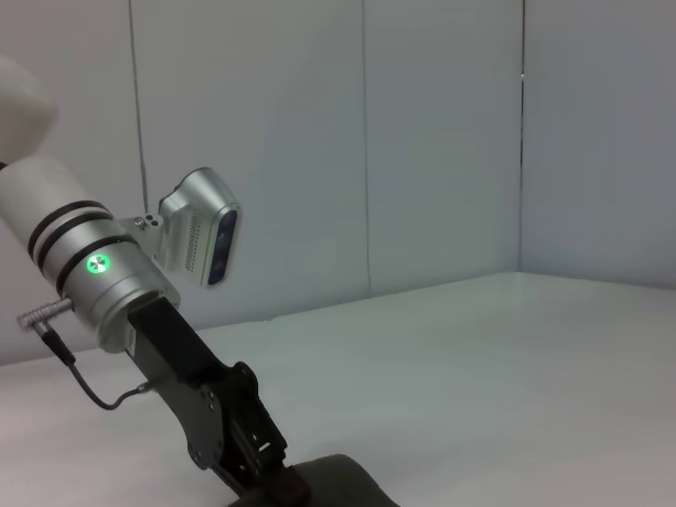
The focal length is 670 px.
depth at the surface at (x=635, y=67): 1.130 meters.
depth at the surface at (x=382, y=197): 1.151 meters.
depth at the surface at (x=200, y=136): 0.948 meters.
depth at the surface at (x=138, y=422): 0.602 meters.
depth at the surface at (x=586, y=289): 1.157 meters.
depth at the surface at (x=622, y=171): 1.167 meters.
